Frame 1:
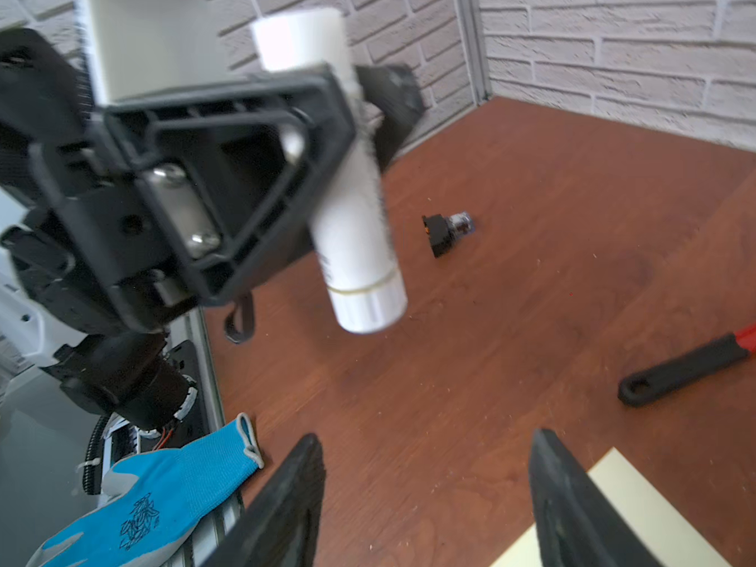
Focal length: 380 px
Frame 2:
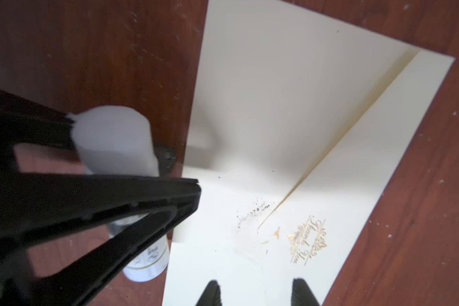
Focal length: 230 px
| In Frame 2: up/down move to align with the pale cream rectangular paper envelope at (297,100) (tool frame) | up: 6.0 cm |
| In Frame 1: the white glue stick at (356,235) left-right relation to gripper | left |
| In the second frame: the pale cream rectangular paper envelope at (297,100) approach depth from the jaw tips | 5.4 cm |
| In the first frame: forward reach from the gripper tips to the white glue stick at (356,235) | 3.8 cm |
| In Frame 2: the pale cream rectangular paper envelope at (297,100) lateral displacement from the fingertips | right: 2.2 cm |
